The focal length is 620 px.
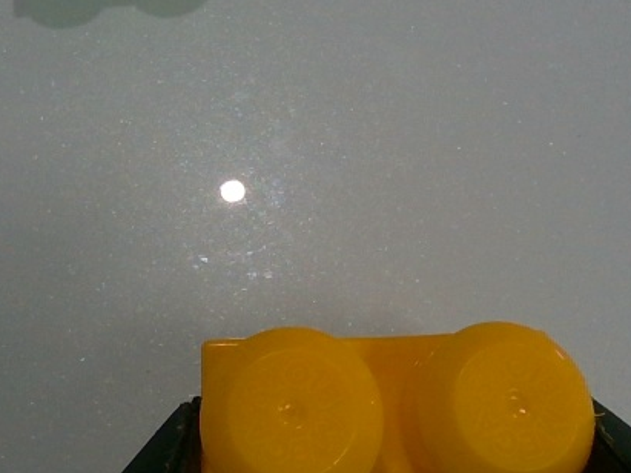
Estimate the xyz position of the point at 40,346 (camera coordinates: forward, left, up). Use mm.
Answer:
(150, 69, -27)

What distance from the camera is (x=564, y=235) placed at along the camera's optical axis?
0.166 m

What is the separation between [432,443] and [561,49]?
151 mm

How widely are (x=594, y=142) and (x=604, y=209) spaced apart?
0.071ft

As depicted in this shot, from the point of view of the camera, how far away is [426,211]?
0.168m

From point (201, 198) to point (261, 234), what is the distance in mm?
20

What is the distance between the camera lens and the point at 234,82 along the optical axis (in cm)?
18.3

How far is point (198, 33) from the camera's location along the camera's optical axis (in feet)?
0.623

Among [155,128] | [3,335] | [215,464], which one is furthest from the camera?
[155,128]

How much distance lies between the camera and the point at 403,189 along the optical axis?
0.170 meters

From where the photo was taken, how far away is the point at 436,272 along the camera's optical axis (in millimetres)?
161

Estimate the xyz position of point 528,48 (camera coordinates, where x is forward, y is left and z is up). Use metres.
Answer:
(0.192, -0.066, 0.058)

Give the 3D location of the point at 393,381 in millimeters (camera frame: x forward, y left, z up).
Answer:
(93, -12, -22)

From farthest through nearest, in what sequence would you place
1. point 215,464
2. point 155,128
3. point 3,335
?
point 155,128 → point 3,335 → point 215,464

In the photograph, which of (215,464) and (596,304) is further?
(596,304)

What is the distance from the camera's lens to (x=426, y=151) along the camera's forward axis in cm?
17.6

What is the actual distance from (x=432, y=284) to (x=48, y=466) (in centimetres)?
10.3

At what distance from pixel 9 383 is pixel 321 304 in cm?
7.9

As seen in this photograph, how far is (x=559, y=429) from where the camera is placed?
81mm

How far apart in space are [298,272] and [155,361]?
0.042 metres

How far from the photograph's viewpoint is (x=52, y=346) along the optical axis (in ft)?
0.493

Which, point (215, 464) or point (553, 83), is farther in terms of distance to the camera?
point (553, 83)

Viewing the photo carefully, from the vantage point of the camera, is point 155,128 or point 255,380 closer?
point 255,380
